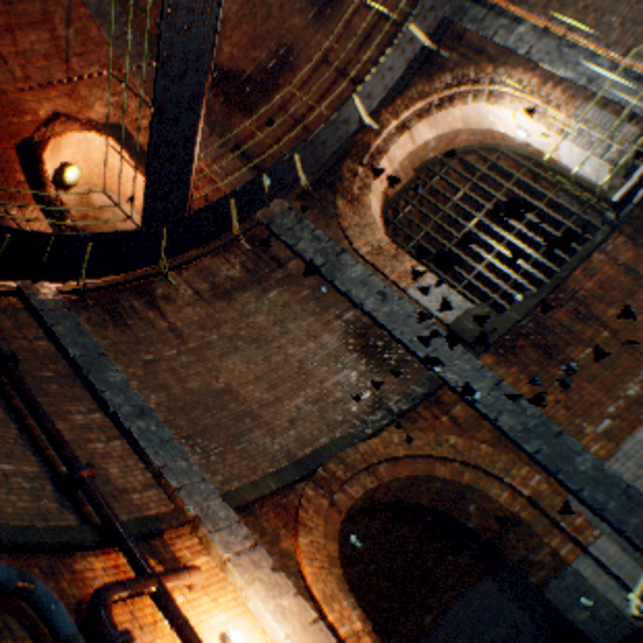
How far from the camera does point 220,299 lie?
41.4 ft

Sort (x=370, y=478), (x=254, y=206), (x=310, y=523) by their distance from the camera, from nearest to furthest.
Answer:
(x=310, y=523) → (x=370, y=478) → (x=254, y=206)

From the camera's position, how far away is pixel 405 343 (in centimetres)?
1222

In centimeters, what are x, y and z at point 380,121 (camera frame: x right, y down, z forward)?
(107, -409, 1448)

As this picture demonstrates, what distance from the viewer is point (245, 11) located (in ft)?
50.4

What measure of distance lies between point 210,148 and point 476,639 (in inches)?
434

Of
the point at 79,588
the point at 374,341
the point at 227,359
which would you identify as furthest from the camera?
the point at 374,341

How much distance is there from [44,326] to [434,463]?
260 inches

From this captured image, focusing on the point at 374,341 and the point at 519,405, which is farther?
the point at 374,341

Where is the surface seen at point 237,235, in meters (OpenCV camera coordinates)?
(-1.81, -1.74, 13.66)

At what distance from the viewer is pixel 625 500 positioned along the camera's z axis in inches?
423

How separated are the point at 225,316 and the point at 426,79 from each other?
6.47 metres

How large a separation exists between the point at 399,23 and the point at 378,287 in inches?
231

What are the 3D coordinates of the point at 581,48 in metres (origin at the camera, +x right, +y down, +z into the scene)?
(4.31, -4.67, 12.90)

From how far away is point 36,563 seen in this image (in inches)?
230

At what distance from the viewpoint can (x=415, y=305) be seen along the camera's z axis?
12862 mm

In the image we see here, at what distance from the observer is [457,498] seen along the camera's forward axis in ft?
36.7

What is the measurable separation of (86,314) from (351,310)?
4.93m

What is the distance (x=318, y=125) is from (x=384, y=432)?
7.22m

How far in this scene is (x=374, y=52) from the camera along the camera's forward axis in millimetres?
14941

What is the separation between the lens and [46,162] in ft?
43.6

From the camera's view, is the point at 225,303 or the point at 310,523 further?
the point at 225,303

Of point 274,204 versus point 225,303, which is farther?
point 274,204
